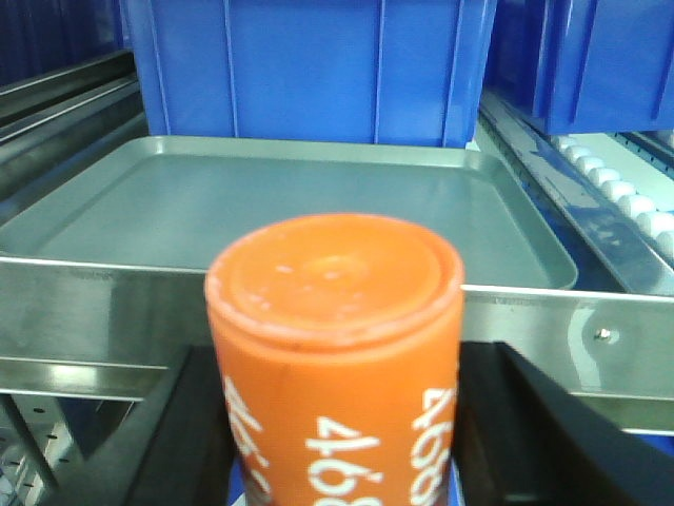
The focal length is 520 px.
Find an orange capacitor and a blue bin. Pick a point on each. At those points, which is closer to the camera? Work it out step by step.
Orange capacitor: pixel (336, 328), depth ≈ 7.5 cm
Blue bin: pixel (305, 69), depth ≈ 48.9 cm
Depths: 7.5 < 48.9
Closer: orange capacitor
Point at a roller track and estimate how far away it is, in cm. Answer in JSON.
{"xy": [622, 195], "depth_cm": 48.0}
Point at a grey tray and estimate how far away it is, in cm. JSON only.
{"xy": [285, 206], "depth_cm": 41.6}
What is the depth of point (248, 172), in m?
0.48
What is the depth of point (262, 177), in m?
0.47
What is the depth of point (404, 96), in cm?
49.6
